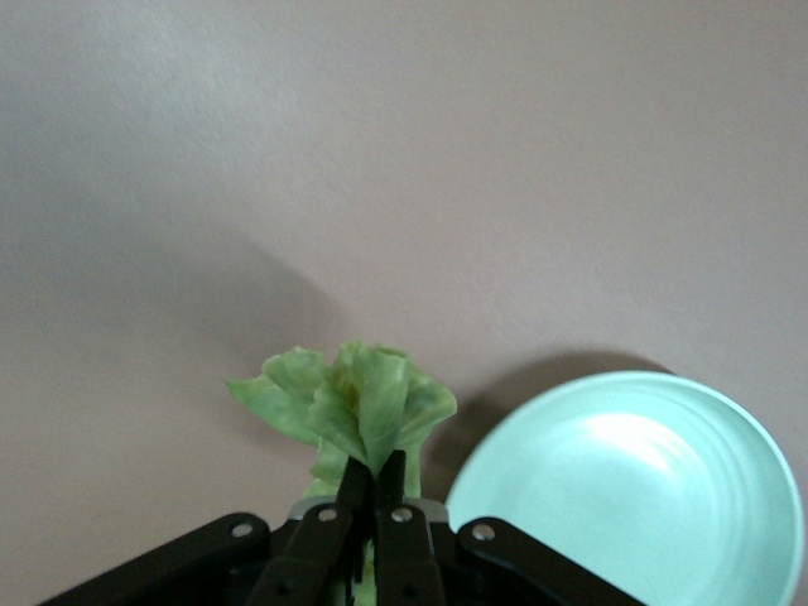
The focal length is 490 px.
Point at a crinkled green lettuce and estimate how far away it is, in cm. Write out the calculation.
Pixel: (362, 407)
Endpoints: (260, 417), (442, 419)
Size in the image = sqrt((442 - 260)^2 + (419 - 417)^2) = 182 px
Real size ≈ 6.0 cm
Distance from the camera = focal length * real size / size in the image = 490 * 6.0 / 182 = 16.2 cm
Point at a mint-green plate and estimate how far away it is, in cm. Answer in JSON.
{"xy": [640, 474], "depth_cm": 27.4}
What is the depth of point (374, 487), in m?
0.143
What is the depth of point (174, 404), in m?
0.263
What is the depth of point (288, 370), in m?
0.161
